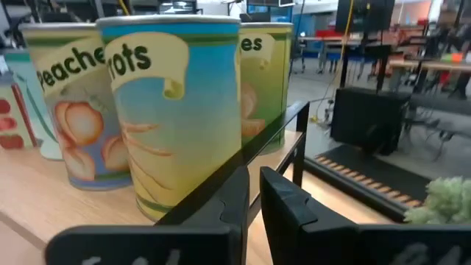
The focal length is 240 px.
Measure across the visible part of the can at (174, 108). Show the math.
Real size ≈ 6.4 cm
Opposite edges: (121, 121), (239, 94)
Size in the image = √((239 - 121)² + (121 - 94)²) = 121 px
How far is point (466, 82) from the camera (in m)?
2.60
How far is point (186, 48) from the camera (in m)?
0.11
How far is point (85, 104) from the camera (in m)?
0.14
